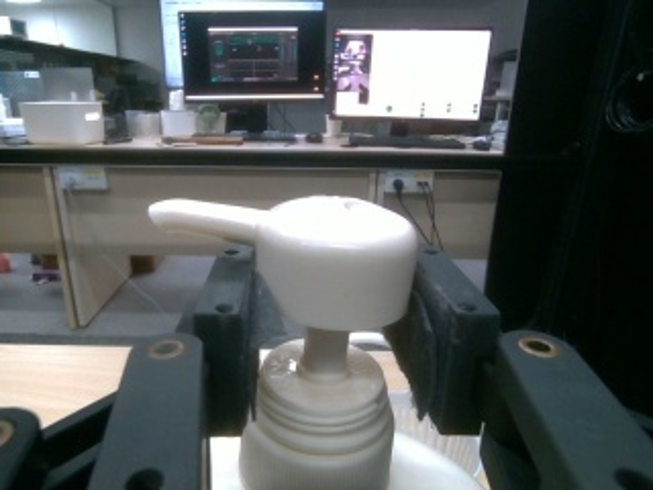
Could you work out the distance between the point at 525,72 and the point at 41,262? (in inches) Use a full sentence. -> The segment joining the point at 525,72 and the point at 41,262 has a length of 92.1 inches.
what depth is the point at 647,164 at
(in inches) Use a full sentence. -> From the lens, the point at 647,164 is about 42.9 inches away.
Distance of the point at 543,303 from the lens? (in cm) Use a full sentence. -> From the lens, the point at 543,303 is about 133.0 centimeters away.
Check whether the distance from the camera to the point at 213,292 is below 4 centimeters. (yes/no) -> No
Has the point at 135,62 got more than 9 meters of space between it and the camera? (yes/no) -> No
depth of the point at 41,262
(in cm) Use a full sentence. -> Looking through the camera, the point at 41,262 is about 222.6 centimeters away.
